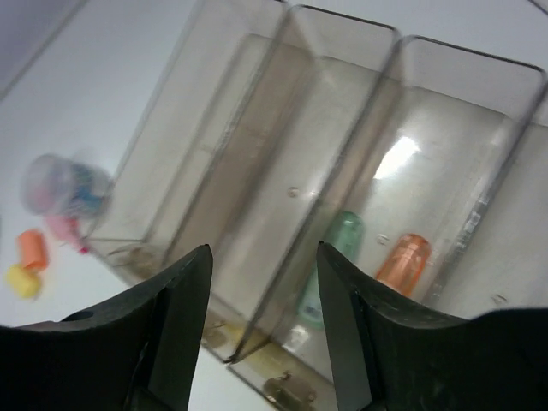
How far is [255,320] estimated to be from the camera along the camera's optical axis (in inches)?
8.33

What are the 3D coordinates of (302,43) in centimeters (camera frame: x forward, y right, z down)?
(26.1, 2.1, -12.8)

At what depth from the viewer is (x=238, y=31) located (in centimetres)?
31.1

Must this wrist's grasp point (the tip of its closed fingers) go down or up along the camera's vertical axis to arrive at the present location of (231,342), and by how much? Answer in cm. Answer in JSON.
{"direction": "down", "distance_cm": 7.3}

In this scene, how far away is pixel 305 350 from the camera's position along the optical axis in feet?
0.82

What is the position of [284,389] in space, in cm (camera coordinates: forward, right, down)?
(21.1, 0.6, 11.3)

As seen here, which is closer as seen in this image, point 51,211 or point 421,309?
point 421,309

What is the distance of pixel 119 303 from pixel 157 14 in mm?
370

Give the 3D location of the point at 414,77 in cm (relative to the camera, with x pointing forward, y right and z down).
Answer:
(23.5, 9.8, -9.2)

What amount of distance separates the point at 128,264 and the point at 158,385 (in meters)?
0.20

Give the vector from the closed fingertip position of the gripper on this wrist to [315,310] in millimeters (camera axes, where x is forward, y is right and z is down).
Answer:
(88, 33, 53)

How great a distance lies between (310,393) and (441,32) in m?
0.27

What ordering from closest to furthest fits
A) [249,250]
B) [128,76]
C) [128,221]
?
[249,250] → [128,221] → [128,76]

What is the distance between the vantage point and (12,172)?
1.351 ft

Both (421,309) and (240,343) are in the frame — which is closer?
(421,309)

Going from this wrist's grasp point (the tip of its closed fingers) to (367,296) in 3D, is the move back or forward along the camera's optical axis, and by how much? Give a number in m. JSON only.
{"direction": "back", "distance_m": 0.062}

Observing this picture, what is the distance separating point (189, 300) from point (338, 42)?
0.23 metres

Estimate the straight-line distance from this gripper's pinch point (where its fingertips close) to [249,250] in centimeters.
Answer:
13.3

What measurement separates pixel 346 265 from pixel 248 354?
0.469 ft

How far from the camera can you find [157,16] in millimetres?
358

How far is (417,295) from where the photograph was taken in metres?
0.23

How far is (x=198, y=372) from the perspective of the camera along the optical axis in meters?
0.28

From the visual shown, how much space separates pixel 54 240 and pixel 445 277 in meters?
0.38

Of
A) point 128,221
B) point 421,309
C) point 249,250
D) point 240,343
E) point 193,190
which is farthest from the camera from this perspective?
point 128,221

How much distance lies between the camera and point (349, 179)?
25.1 centimetres

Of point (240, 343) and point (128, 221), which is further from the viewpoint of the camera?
point (128, 221)

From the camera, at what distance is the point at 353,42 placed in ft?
0.81
